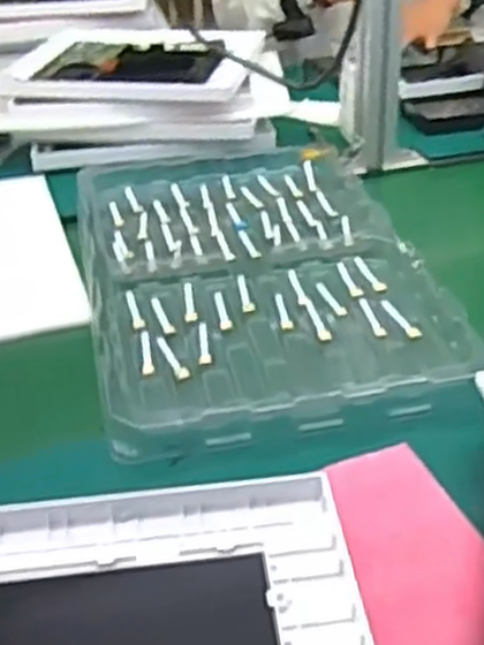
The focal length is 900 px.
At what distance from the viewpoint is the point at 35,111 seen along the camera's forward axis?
3.532 feet

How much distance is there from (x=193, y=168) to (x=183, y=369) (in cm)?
39.2

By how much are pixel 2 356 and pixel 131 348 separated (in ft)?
0.406

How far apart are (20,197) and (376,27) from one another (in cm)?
44.8

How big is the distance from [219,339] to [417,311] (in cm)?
17.7

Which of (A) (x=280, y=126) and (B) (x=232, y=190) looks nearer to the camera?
(B) (x=232, y=190)

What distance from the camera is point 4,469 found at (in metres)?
0.782

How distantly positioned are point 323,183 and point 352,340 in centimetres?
30.4

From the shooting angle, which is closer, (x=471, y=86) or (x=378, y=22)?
(x=378, y=22)

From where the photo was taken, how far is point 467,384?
68.9 cm

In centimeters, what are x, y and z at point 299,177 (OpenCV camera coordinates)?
(6.6, -16.8, 103.4)

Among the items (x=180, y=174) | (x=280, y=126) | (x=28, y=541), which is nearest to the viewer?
(x=28, y=541)

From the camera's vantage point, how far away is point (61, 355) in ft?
2.686

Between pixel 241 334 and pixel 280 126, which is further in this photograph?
pixel 280 126

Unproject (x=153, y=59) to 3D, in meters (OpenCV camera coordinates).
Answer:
(-0.120, -0.358, 1.193)

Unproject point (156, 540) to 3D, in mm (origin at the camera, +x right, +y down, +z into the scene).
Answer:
(-52, 130, 555)

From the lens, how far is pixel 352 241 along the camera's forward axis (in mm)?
911

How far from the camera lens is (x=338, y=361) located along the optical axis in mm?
743

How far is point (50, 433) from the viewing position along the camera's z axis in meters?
0.802

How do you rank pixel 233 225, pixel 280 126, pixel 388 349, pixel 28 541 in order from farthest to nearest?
pixel 280 126 → pixel 233 225 → pixel 388 349 → pixel 28 541

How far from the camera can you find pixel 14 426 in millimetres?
795

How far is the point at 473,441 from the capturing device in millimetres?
688

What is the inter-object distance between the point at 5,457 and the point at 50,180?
0.361 m
